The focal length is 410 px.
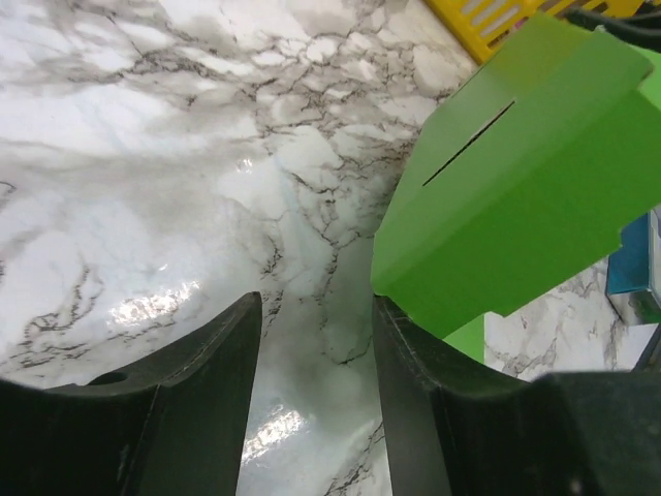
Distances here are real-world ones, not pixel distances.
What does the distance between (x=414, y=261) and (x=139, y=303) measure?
0.10m

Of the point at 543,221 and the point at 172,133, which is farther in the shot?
the point at 172,133

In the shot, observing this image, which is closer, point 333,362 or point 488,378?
point 488,378

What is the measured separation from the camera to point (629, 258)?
45.6cm

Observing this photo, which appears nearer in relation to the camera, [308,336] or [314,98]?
[308,336]

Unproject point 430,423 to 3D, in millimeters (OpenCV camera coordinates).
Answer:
(15, 26, 62)

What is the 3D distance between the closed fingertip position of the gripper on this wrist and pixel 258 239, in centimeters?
5.4

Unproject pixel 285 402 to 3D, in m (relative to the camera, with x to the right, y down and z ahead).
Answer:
(-0.020, 0.063, 0.170)

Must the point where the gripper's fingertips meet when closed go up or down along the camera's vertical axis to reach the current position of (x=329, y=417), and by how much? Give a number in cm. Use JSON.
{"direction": "down", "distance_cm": 5.5}

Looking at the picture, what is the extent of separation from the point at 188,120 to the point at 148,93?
0.02 metres

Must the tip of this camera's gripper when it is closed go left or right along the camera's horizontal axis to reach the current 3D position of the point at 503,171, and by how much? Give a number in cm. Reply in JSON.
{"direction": "right", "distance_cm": 5.3}

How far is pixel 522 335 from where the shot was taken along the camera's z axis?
0.30 m

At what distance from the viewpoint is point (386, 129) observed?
0.28m

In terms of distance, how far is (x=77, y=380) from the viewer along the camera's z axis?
12.9 cm

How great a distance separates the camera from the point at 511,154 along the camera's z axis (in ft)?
0.37

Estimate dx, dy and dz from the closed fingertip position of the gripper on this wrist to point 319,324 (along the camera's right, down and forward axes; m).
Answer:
(0.000, 0.016, 0.044)

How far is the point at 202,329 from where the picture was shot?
0.11 meters

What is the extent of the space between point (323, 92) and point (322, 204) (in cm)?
7.8

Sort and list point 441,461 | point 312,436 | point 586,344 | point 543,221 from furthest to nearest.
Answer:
point 586,344, point 312,436, point 543,221, point 441,461

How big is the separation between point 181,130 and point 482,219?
13.5 cm

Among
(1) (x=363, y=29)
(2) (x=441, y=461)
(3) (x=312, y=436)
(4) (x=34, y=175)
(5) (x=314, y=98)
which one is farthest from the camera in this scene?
(1) (x=363, y=29)

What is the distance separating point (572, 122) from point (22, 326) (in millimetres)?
166

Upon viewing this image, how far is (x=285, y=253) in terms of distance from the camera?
19.4cm

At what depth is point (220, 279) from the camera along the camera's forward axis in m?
0.17

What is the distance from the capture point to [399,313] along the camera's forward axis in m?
0.12

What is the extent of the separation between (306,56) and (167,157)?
124 mm

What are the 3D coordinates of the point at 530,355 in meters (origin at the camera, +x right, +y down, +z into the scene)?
(0.148, 0.077, 0.301)
